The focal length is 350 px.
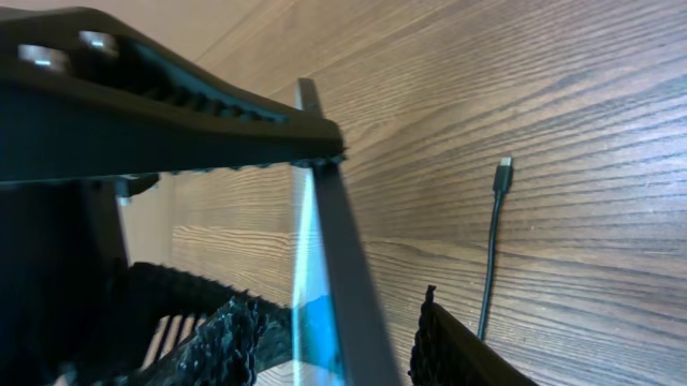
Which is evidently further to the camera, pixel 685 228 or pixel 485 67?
pixel 485 67

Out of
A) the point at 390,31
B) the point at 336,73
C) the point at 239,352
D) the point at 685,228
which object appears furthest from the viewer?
the point at 336,73

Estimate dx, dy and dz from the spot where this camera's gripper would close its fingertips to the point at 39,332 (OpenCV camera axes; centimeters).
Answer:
(-8.5, 0.5, 0.3)

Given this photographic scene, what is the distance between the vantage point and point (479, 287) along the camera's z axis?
279mm

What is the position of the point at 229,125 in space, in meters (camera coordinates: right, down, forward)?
(-0.024, -0.014, 0.075)

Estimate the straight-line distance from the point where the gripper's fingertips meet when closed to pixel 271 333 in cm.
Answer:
4.6

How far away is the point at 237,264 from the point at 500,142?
1.510 ft

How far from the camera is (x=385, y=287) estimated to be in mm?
349

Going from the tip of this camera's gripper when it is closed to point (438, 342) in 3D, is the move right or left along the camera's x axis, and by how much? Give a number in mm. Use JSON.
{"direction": "right", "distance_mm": 22}

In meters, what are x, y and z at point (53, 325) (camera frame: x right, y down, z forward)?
(-0.087, 0.041, 0.104)

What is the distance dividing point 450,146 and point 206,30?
580mm

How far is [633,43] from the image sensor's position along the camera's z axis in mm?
217

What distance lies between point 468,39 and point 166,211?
0.800m

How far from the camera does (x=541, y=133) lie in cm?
25.2

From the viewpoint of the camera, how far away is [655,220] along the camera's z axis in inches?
8.03

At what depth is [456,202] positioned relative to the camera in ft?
0.979

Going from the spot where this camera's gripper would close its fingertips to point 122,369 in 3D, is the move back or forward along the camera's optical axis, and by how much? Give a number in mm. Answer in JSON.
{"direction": "forward", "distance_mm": 19}

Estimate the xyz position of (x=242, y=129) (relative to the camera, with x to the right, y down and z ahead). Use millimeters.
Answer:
(-21, -14, 76)

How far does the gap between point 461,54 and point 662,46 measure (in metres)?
0.135

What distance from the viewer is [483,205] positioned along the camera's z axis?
28.0 centimetres

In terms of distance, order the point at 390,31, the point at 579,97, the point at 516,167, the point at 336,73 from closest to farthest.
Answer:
the point at 579,97
the point at 516,167
the point at 390,31
the point at 336,73

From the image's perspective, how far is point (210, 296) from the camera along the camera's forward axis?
14.1 cm

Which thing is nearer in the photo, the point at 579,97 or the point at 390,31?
the point at 579,97

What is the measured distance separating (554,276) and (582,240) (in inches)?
1.21

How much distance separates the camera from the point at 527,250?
0.834 feet

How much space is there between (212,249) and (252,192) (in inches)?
7.25

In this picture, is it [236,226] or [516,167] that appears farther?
[236,226]
